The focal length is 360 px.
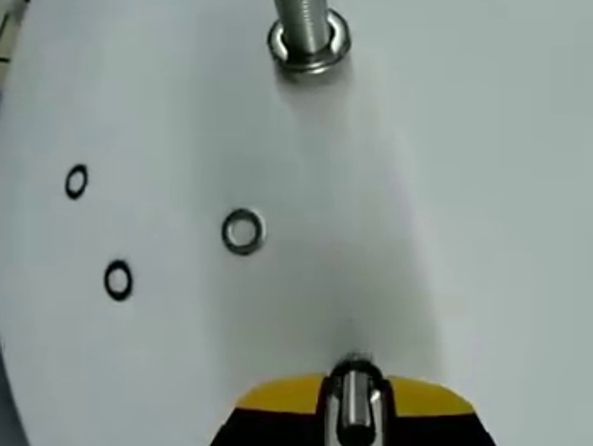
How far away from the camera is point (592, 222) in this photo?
0.124 meters

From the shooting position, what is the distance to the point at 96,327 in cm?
15.2

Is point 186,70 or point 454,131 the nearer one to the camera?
point 454,131

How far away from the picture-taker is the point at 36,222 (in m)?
0.169

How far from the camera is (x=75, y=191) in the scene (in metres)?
0.167

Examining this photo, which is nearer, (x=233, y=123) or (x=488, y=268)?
(x=488, y=268)

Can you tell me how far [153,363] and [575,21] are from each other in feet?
0.949

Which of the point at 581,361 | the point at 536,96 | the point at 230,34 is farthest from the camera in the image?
the point at 230,34

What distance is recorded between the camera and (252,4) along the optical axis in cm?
16.9

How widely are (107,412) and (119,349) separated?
3.7 centimetres

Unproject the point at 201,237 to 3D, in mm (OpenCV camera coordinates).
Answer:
(-41, 6, 150)

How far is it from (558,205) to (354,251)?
0.308 ft

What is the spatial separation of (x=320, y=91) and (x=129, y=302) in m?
0.128

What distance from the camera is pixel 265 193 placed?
149 millimetres

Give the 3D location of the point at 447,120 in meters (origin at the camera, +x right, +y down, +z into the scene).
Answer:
(0.064, -0.045, 0.142)

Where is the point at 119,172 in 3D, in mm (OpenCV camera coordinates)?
(-88, -24, 163)

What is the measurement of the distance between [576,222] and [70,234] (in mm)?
246

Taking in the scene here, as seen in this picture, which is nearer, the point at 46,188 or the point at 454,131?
the point at 454,131

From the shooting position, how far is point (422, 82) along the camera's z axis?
146 mm

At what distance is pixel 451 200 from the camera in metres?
0.136

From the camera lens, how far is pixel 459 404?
0.080 metres

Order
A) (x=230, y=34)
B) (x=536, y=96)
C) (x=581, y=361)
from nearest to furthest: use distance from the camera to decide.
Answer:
(x=581, y=361), (x=536, y=96), (x=230, y=34)

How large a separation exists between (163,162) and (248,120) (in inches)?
1.75
